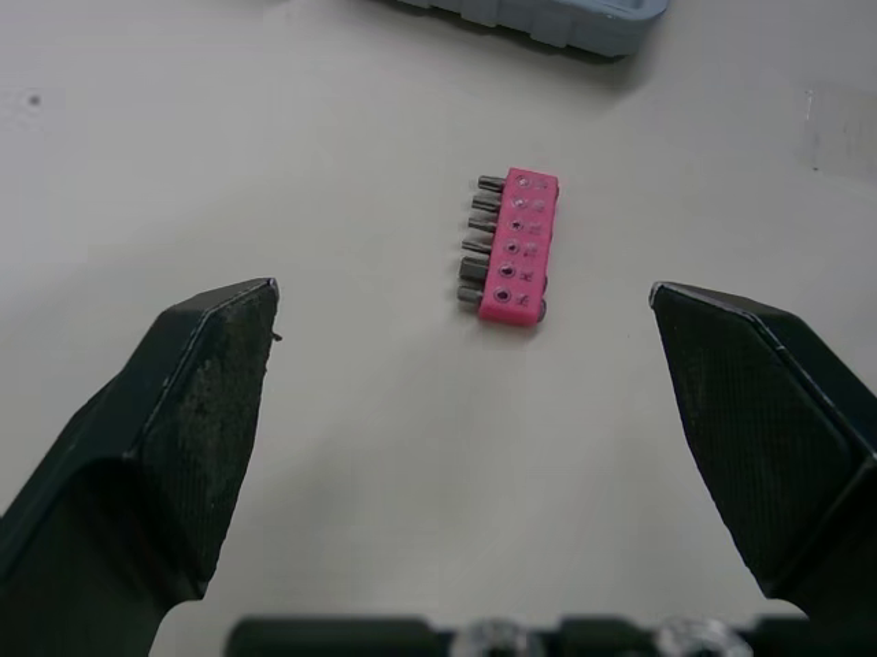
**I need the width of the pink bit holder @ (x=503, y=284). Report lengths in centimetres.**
2.5 centimetres.

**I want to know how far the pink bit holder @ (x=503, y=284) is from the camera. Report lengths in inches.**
6.1 inches.

